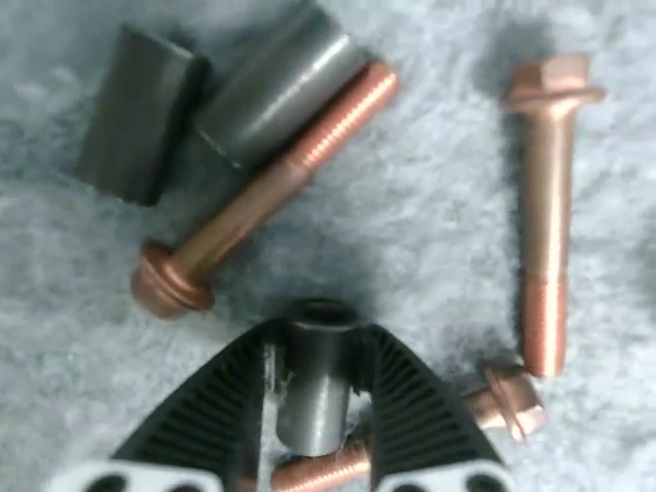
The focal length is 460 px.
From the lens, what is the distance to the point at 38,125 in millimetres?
111

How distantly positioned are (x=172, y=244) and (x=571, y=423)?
0.400 ft

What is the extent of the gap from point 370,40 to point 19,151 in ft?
0.289

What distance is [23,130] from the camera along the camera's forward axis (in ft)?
0.363

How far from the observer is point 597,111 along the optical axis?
109 mm

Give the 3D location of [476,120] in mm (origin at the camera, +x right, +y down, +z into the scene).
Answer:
(32, -30, 110)

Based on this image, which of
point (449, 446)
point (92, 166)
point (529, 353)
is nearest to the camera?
point (449, 446)

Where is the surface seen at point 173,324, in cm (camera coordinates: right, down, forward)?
(-4.6, 2.2, 12.8)

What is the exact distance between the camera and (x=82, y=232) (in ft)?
0.392

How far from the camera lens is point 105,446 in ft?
0.455

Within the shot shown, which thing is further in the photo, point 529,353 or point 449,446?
point 529,353

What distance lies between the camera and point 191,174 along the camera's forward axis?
4.53 inches

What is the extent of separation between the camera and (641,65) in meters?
0.106

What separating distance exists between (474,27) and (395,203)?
43 millimetres

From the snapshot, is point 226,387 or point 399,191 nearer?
point 226,387

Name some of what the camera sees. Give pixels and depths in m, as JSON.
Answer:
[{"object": "dark sleeve", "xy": [310, 401], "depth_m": 0.109}]

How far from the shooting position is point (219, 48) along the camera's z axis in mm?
106
